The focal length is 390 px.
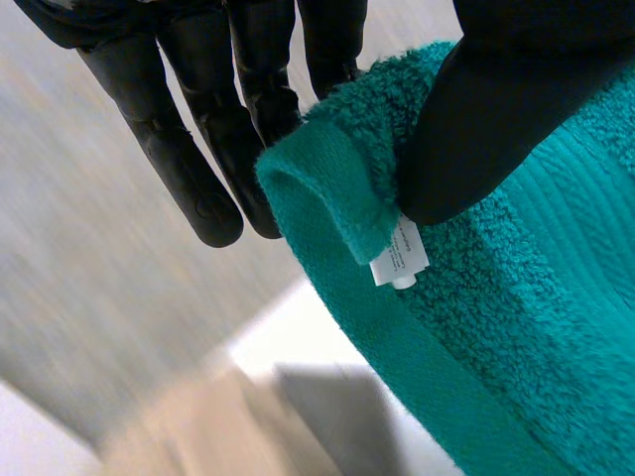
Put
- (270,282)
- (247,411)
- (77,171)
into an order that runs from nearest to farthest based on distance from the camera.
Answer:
(247,411) < (77,171) < (270,282)

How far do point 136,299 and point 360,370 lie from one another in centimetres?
34.1

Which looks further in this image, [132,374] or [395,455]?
[132,374]

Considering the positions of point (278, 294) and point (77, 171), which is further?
point (278, 294)

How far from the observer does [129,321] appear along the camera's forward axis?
0.55 metres

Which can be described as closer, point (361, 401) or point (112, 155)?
point (361, 401)

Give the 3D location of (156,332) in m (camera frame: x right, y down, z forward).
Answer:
(-0.239, 0.135, 0.571)

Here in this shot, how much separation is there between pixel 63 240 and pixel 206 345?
0.25m

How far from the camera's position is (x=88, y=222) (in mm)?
511

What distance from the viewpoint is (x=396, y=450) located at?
300 millimetres

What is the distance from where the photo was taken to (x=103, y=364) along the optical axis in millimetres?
553

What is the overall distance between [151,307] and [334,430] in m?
0.35

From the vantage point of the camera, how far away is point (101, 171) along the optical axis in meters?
0.50

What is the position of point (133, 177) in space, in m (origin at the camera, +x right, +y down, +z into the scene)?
(-0.246, -0.086, 0.516)

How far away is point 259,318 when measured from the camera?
0.62m

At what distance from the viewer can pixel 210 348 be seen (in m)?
0.60

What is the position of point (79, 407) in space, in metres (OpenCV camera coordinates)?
(-0.344, 0.239, 0.556)

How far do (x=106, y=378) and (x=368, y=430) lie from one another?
42.2cm

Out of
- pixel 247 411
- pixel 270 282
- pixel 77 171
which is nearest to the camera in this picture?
pixel 247 411

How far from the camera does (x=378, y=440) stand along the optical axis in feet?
1.02

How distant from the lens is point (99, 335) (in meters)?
0.54

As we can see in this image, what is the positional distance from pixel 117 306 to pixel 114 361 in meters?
0.08

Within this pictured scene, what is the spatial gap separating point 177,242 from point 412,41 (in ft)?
1.63
